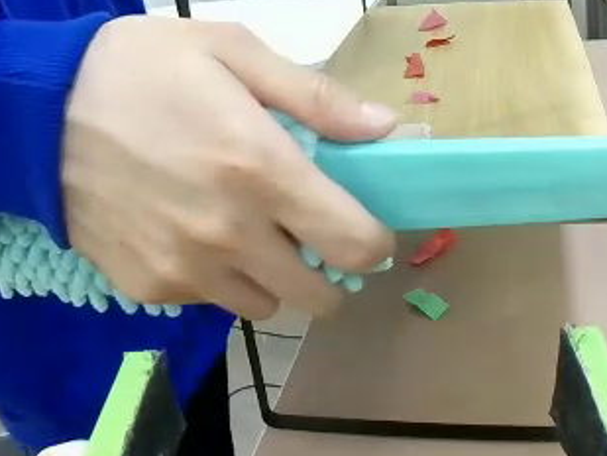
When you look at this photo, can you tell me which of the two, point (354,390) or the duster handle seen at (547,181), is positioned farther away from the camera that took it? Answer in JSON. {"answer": "point (354,390)"}
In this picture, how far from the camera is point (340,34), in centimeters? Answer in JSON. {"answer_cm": 122.6}
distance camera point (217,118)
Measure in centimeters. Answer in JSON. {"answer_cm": 20.7}
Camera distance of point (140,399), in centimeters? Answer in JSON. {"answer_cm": 13.6}
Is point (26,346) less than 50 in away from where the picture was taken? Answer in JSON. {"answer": true}
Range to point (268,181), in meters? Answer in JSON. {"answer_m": 0.209}
